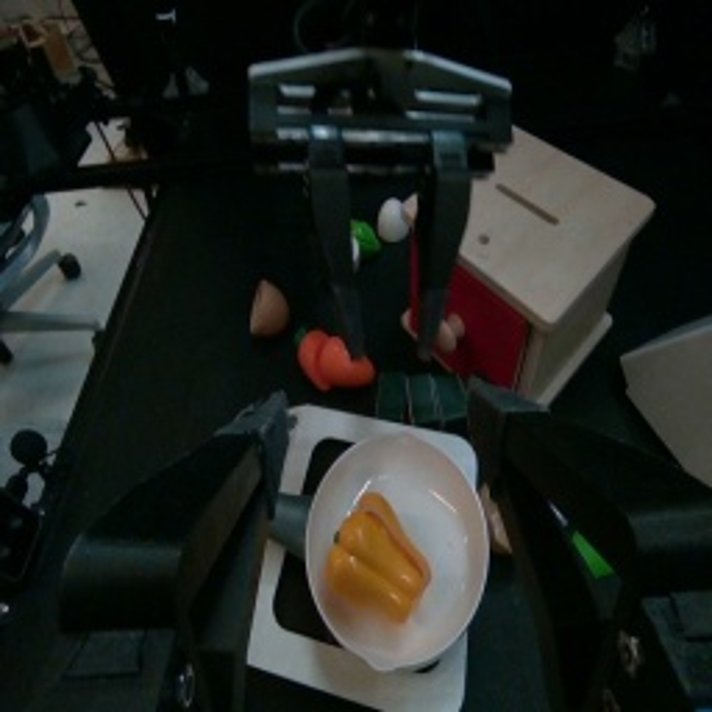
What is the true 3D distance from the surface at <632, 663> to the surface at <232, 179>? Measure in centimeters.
About 66.1 cm.
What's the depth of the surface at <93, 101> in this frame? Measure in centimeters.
About 73.5 cm.
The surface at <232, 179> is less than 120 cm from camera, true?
Yep.
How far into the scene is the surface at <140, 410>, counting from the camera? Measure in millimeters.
About 429 mm.
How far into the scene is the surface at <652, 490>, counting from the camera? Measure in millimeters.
About 78 mm.
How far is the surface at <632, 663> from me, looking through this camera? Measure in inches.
About 2.9 in.
